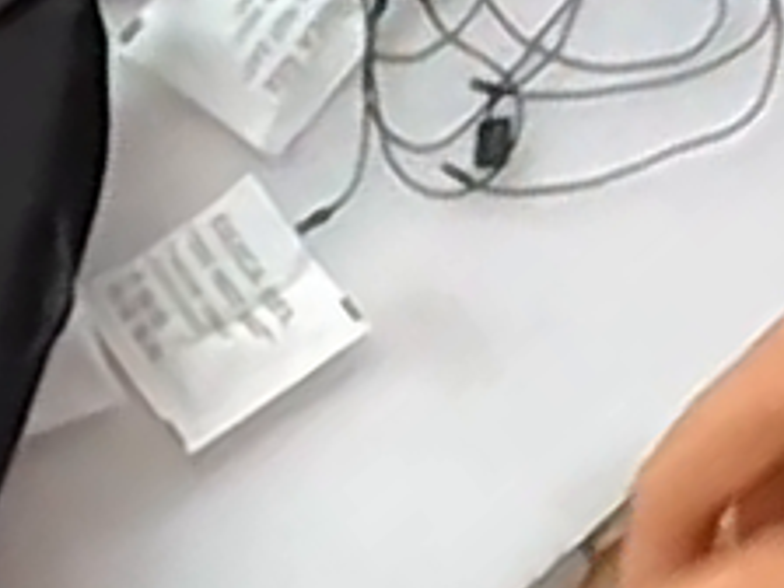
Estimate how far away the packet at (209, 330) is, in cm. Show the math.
Edges: (124, 383), (310, 252)
Actual span ≈ 4.3 cm
Span in the image = √((310 − 124)² + (383 − 252)²) = 228 px
Focal length ≈ 2060 px
Depth = focal length × actual span ÷ span in the image = 2060 × 4.3 ÷ 228 = 38.9 cm
